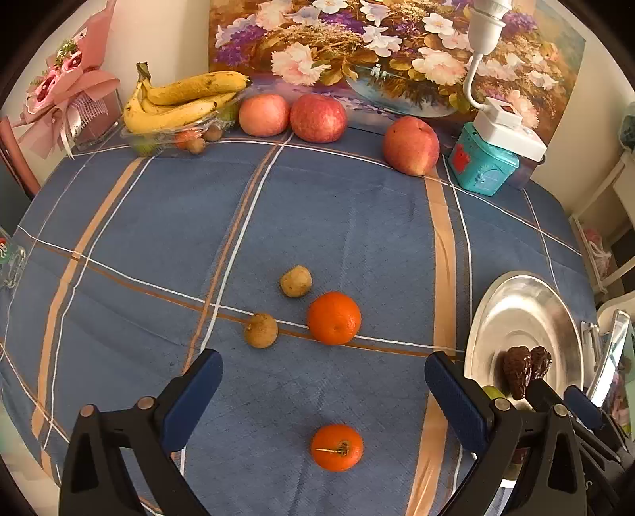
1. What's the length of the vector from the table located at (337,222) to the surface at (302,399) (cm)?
Roughly 16.1 centimetres.
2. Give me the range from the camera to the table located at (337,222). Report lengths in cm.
Roughly 23.1 centimetres.
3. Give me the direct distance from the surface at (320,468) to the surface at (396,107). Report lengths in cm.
Roughly 43.1 centimetres.
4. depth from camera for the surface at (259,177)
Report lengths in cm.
Roughly 24.9 centimetres.
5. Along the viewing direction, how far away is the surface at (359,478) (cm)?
Roughly 14.0 centimetres.
